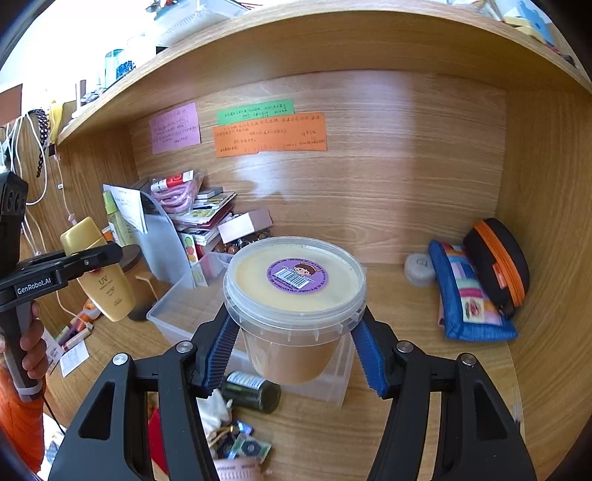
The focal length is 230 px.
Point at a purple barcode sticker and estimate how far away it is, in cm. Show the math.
Location: (296, 276)
Edge pixels: (266, 275), (327, 275)
Size in the image = 327 - 266 = 61 px
True size: about 2.8 cm
Distance = focal length * true size / size in the image = 230 * 2.8 / 61 = 10.6 cm
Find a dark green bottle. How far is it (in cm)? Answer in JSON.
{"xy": [251, 391], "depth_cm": 18.9}
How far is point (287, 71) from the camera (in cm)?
25.9
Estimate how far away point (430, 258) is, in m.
0.36
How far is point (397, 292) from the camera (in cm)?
34.7
